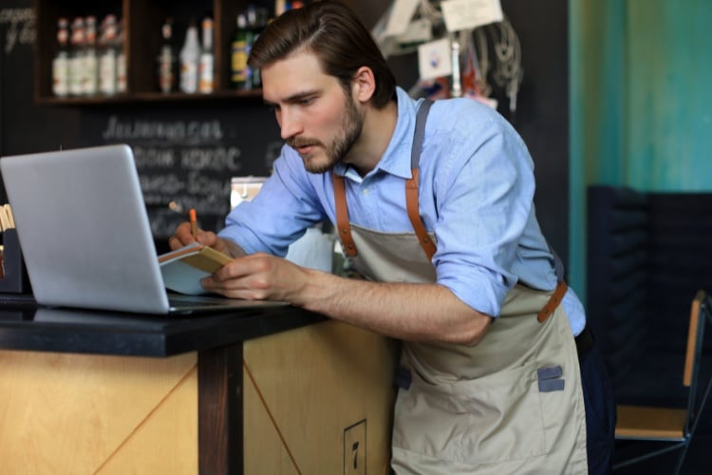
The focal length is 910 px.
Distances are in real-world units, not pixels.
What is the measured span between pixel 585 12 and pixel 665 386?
180 cm

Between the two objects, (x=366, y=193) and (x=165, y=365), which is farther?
(x=366, y=193)

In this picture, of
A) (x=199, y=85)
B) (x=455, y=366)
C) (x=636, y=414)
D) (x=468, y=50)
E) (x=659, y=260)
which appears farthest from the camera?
(x=659, y=260)

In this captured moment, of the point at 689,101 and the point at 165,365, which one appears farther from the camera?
the point at 689,101

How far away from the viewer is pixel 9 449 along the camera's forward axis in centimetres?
140

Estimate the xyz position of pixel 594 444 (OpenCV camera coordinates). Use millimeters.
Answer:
(472, 408, 1805)

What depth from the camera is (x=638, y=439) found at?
2512mm

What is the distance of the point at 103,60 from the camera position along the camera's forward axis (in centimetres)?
420

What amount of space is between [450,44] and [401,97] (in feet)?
5.13

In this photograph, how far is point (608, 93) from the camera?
4.70 m

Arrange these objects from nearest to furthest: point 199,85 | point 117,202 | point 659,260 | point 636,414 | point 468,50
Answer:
point 117,202 < point 636,414 < point 468,50 < point 199,85 < point 659,260

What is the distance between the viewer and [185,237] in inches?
66.7

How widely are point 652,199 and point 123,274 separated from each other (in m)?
4.25

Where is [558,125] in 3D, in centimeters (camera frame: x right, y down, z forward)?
(76, -42, 340)

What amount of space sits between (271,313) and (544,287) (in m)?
0.60

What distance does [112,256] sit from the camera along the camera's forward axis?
4.12 ft

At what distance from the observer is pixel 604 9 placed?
4.43 metres

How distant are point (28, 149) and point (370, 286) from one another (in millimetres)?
3755

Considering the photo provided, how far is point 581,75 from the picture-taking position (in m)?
3.71

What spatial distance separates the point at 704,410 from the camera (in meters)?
4.09

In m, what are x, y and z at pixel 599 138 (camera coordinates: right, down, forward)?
(1.17, -0.48, 4.40)

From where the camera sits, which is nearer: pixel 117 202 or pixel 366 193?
pixel 117 202

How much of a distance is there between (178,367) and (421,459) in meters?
0.65
